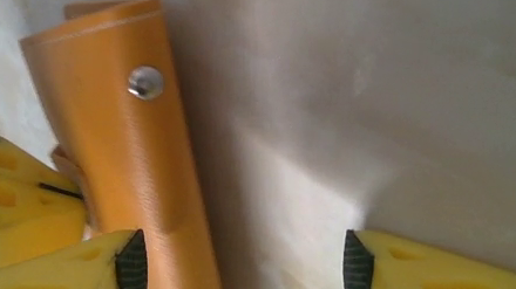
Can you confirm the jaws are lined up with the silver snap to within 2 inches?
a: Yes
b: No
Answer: a: Yes
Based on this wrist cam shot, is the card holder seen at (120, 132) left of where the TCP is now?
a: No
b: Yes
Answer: b: Yes
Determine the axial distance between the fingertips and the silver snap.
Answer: 0.8 inches
